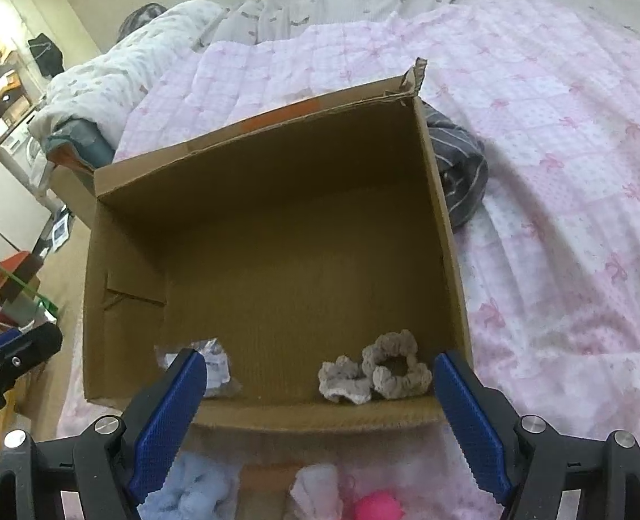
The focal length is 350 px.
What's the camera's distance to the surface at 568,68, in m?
Close to 0.362 m.
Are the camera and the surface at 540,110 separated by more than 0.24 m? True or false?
True.
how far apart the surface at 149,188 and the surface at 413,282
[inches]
About 9.0 in, straight-line.
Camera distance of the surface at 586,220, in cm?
Close to 23.6 cm.
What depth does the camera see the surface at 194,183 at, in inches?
About 10.5 in.
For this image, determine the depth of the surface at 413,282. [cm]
26.0 cm.
